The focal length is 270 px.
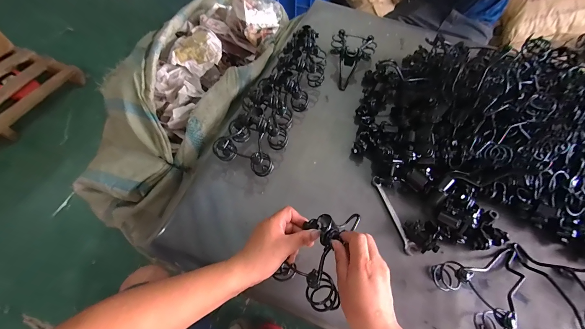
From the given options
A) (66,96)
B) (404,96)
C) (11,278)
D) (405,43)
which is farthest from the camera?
(66,96)

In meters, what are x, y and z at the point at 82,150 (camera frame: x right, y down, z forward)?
(-1.122, -0.077, 1.421)

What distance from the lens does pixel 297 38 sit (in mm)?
665

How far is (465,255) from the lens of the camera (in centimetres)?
50.2

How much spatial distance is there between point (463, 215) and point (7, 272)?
5.468ft

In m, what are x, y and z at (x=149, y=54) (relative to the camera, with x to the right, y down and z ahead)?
(-0.364, -0.281, 0.678)

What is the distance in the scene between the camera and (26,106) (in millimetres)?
1446

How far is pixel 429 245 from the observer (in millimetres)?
490

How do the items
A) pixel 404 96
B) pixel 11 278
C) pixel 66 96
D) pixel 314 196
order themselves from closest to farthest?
pixel 314 196 < pixel 404 96 < pixel 11 278 < pixel 66 96

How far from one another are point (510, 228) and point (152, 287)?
0.647 meters

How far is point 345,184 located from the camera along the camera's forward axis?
56.3 cm

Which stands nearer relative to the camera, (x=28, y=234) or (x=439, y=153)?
(x=439, y=153)

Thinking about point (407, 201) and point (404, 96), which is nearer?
point (407, 201)

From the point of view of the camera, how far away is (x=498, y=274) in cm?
49.3

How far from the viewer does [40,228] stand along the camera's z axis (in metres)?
1.206

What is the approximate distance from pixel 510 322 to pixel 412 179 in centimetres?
26.3

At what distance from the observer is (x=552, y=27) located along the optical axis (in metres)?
1.384

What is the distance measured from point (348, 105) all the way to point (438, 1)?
642 mm

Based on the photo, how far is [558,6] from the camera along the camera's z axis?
135.4cm

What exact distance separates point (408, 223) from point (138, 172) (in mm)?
618

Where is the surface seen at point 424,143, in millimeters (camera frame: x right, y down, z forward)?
(274, -43, 553)

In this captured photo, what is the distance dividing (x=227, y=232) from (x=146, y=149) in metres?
0.321

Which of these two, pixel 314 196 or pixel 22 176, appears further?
pixel 22 176
